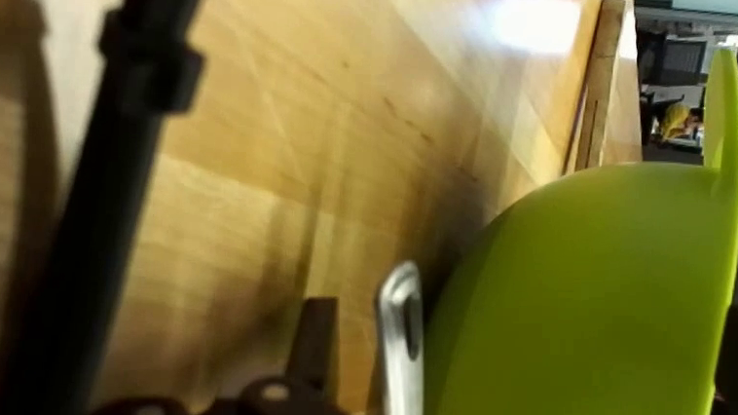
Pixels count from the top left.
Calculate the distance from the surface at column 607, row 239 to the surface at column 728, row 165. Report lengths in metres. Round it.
about 0.04 metres
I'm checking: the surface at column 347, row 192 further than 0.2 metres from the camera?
no
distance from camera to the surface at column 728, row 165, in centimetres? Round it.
about 21 centimetres
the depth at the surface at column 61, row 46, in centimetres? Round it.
about 9 centimetres
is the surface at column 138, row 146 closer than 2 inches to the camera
no
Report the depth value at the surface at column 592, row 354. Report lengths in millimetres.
about 181 millimetres
